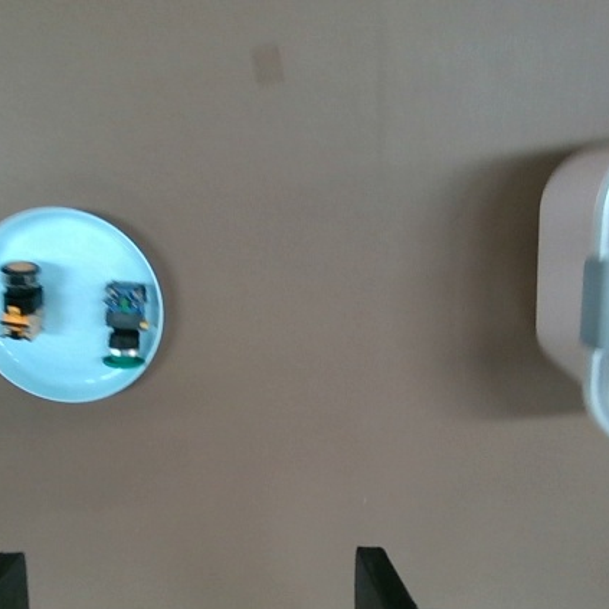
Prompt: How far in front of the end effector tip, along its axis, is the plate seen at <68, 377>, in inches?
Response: 15.5 inches

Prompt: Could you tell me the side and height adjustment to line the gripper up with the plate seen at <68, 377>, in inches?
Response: 6.0 inches left, then 0.1 inches up

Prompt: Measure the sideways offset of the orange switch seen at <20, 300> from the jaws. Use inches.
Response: 7.0 inches left

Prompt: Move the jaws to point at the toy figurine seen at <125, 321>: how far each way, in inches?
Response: 3.4 inches left, then 2.3 inches up

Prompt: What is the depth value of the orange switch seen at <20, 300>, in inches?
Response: 19.7 inches

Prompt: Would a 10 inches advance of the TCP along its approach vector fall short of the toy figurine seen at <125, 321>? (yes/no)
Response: Yes

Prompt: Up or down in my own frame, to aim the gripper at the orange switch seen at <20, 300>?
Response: Up

